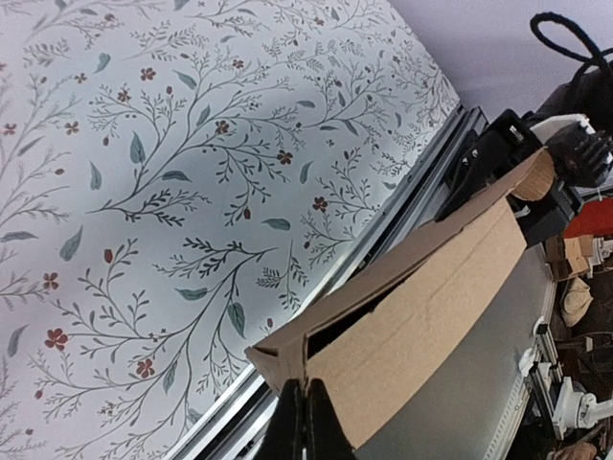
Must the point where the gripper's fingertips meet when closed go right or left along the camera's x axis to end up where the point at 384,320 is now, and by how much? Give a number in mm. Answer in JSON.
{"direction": "right", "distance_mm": 35}

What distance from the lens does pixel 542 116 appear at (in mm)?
213

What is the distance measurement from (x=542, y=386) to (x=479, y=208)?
717 mm

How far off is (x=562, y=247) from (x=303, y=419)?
90.8cm

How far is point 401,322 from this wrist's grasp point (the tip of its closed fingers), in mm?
65

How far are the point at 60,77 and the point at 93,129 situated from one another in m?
0.07

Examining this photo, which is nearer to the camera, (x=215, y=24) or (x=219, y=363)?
(x=219, y=363)

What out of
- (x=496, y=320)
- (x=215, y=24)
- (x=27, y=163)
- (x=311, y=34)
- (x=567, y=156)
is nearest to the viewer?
(x=567, y=156)

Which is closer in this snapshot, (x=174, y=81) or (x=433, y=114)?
(x=174, y=81)

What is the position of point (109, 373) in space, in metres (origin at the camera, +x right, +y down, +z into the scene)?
(-0.155, 0.118, 0.212)

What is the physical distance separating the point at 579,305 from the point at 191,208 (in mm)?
2187

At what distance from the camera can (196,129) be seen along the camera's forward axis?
0.968 ft

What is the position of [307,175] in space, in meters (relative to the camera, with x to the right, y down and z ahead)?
(0.005, -0.054, 0.352)

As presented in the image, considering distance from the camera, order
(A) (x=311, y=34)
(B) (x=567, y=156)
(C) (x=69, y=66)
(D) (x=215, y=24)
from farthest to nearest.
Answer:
(A) (x=311, y=34)
(D) (x=215, y=24)
(C) (x=69, y=66)
(B) (x=567, y=156)

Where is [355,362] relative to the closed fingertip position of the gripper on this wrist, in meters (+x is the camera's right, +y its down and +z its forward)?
(0.021, 0.005, 0.034)

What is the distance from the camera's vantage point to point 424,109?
0.52 m

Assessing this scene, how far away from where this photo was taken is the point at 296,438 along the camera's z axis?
63mm

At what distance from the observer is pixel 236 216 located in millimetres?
299

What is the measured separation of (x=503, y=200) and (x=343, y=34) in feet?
1.27

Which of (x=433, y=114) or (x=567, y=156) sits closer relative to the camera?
(x=567, y=156)

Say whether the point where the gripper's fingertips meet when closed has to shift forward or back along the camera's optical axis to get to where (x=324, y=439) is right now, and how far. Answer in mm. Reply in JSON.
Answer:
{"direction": "back", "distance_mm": 30}

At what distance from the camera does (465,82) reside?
61.2 cm

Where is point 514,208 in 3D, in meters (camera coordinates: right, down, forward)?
(0.171, -0.014, 0.226)

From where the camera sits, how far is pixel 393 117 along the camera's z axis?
45.8 cm

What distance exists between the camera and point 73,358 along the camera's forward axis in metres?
0.20

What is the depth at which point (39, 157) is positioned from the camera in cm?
21.1

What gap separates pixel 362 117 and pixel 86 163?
33.8 centimetres
